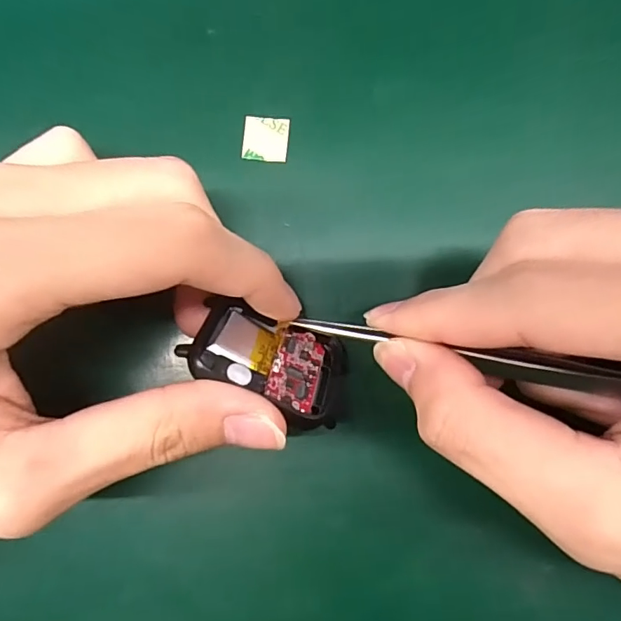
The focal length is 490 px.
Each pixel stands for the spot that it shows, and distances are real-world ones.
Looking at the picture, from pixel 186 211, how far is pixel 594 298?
0.09 m

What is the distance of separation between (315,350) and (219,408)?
43mm

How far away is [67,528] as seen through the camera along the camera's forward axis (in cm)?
16.1

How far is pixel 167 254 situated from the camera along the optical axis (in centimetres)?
11.0

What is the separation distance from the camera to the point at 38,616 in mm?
162

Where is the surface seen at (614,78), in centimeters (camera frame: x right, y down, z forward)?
(12.0, -9.2, 19.3)

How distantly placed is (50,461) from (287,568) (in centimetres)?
8.6

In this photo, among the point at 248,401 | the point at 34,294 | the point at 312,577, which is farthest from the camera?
the point at 312,577

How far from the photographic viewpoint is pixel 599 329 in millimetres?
100

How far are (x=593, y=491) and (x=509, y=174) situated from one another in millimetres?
165

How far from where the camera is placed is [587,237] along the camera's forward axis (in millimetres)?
112

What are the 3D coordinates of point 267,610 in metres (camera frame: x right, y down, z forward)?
(-0.014, 0.098, 0.158)

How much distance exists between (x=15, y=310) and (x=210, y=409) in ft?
0.16

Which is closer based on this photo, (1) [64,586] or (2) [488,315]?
(2) [488,315]

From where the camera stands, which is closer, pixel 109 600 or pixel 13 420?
pixel 13 420

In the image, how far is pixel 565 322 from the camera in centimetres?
10.4

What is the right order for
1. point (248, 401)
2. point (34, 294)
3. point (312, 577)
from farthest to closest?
point (312, 577), point (248, 401), point (34, 294)

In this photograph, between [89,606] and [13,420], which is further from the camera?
[89,606]

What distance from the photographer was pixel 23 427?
0.12 m

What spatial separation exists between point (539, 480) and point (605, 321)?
3.8cm

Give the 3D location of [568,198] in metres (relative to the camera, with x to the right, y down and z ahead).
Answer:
(0.114, -0.049, 0.216)

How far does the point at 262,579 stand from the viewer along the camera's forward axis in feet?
0.52

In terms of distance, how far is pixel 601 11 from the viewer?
19.2 cm
